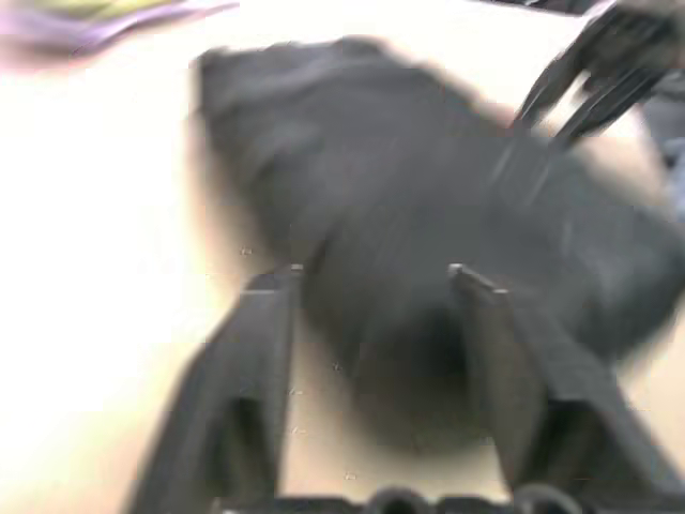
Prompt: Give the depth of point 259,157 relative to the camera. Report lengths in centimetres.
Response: approximately 20.3 centimetres

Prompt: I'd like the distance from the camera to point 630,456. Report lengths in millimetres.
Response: approximately 66 millimetres

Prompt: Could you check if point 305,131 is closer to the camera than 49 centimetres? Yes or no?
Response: yes

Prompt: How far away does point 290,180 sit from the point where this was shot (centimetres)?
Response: approximately 18.7 centimetres

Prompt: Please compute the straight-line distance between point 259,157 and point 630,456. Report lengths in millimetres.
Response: approximately 180 millimetres

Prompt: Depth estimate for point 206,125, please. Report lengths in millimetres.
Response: approximately 239 millimetres

